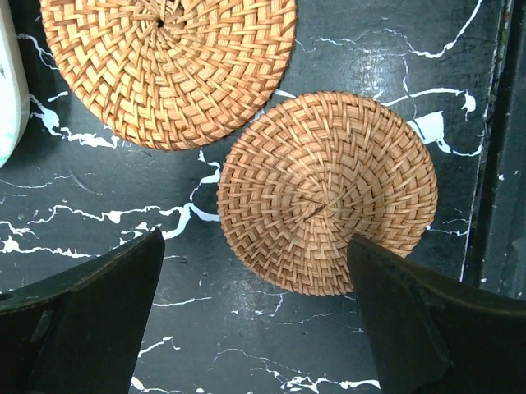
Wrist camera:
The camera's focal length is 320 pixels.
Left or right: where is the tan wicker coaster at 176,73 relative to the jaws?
The side of the gripper that the tan wicker coaster at 176,73 is on is the left.
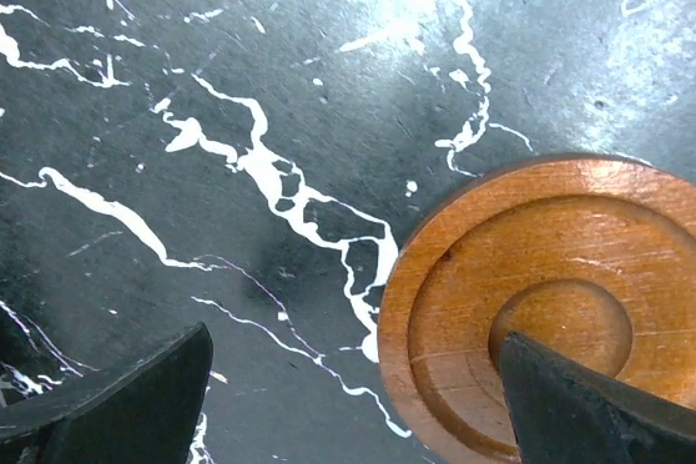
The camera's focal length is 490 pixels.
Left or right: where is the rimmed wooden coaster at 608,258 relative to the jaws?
The side of the gripper that the rimmed wooden coaster at 608,258 is on is the right.
